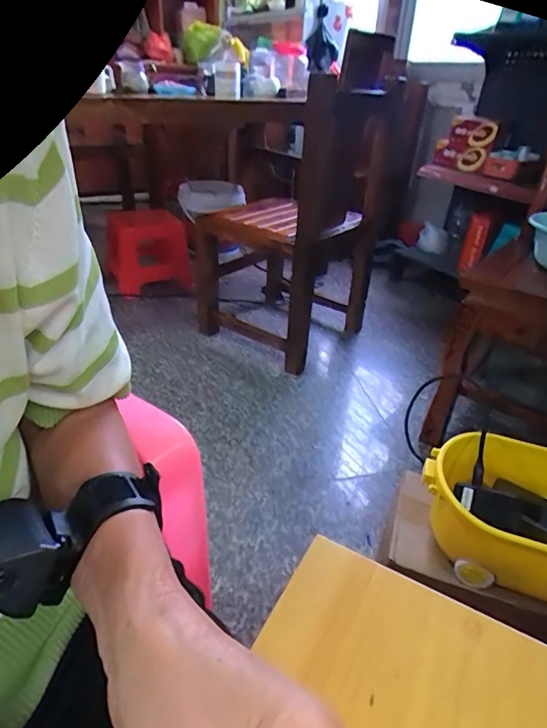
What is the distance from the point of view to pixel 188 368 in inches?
53.55

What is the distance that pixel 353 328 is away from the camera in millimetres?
1525

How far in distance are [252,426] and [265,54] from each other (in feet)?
4.995

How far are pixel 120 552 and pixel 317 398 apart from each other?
109.7cm

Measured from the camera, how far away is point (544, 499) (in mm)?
555

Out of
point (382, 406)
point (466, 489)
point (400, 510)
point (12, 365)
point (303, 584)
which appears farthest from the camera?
point (382, 406)

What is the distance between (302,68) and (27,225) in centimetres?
188.3

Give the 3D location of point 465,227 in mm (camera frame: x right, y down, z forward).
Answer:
(709, -504, 1655)

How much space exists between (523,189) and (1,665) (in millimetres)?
1515

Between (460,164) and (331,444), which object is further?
(460,164)

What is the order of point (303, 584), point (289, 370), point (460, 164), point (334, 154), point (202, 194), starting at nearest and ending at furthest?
1. point (303, 584)
2. point (334, 154)
3. point (289, 370)
4. point (460, 164)
5. point (202, 194)

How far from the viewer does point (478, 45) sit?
144.4 cm

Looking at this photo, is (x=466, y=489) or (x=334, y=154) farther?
(x=334, y=154)

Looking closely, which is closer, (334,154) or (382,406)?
(334,154)

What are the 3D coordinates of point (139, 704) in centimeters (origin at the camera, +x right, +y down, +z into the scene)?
(-4.6, 11.6, 15.3)

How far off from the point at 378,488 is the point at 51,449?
2.724 feet

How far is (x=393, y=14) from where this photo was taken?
2.085m

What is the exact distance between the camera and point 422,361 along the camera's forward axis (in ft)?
4.892

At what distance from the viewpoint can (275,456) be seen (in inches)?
42.20

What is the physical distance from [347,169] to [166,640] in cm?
112.4

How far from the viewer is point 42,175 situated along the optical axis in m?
0.209

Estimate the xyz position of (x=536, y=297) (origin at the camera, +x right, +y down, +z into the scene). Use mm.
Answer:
(466, -118, 794)

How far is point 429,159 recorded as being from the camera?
1739 millimetres
